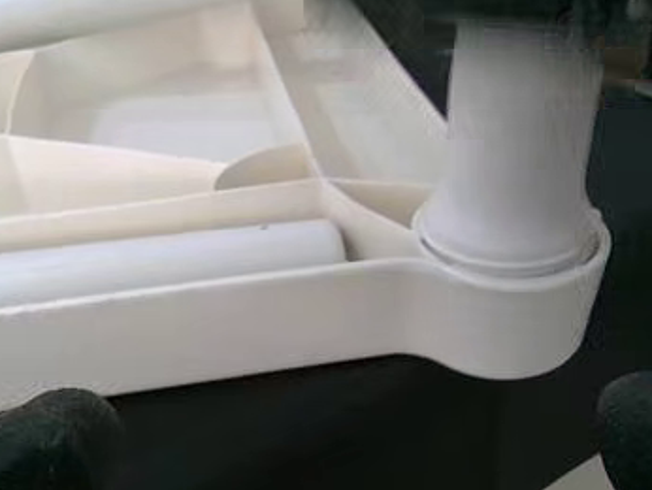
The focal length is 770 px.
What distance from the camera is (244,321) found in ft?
0.764

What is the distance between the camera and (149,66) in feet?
1.389

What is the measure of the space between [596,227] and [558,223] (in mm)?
19

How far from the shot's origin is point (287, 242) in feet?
0.804

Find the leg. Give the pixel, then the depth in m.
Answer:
(511, 149), 0.202 m

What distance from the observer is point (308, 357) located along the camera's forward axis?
0.242 meters

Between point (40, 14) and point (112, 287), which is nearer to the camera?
point (112, 287)

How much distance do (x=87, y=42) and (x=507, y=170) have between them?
0.924ft

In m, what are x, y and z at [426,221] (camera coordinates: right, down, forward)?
(0.030, -0.006, 0.229)

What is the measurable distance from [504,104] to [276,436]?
115 mm

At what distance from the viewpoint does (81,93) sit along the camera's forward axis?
0.401 m

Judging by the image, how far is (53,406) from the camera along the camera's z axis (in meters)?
0.087

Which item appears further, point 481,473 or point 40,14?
point 40,14

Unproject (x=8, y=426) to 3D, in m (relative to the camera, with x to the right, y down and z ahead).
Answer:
(-0.034, 0.019, 0.080)

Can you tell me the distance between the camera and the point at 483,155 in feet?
0.681

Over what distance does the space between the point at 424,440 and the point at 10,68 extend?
0.272 meters

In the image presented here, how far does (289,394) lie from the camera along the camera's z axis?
0.787 ft

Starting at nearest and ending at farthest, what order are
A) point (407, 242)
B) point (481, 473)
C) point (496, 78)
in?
point (496, 78) < point (407, 242) < point (481, 473)
